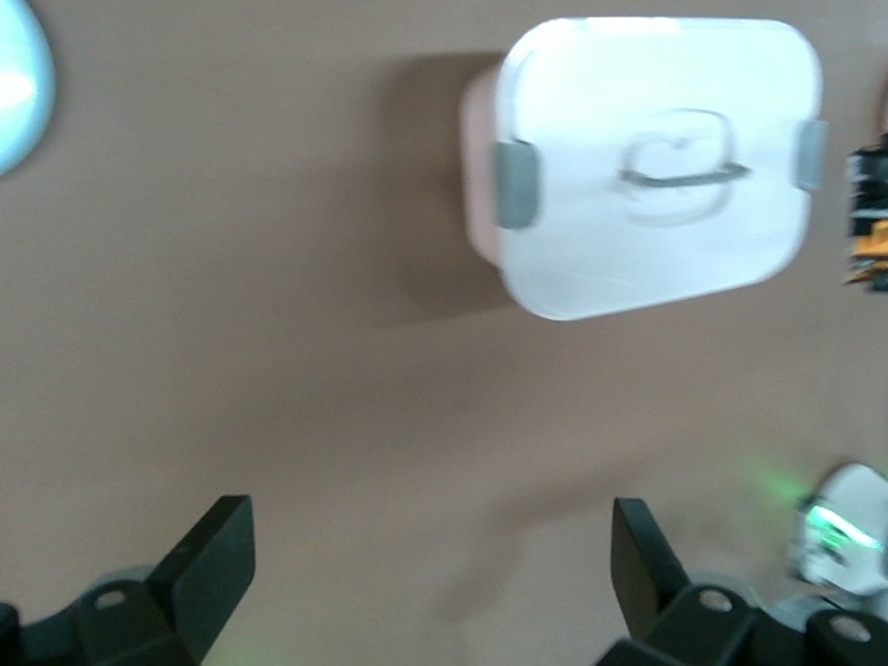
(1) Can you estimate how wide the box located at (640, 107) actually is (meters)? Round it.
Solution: ~0.24 m
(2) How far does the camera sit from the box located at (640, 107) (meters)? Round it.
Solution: ~0.49 m
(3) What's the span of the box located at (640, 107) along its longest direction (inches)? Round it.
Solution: ~13 in
